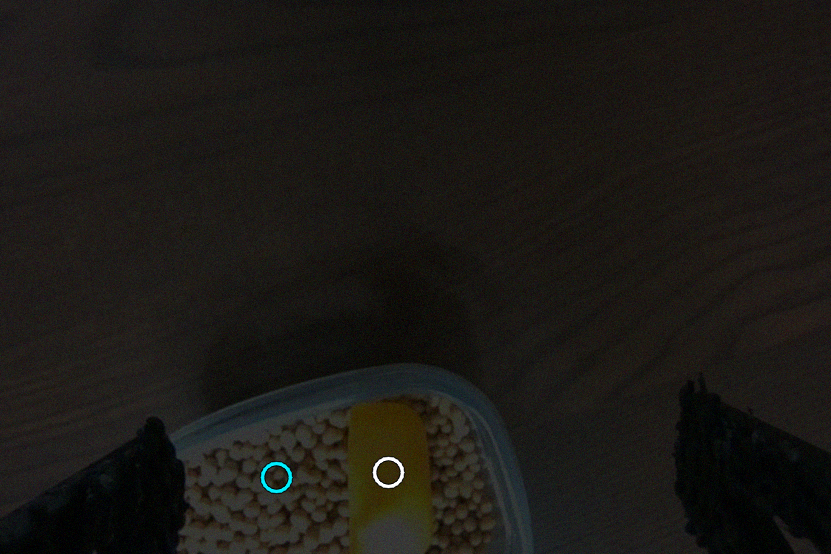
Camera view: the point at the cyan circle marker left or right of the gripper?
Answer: The lateral correction needed for the point at the cyan circle marker is to the left.
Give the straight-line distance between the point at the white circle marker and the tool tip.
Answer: Measured at the fingertips, my distance to the point at the white circle marker is 3.9 inches.
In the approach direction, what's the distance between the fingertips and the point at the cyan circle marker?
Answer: Only counting the approach direction, the point at the cyan circle marker is forward of the fingertip plane by 3.3 inches.
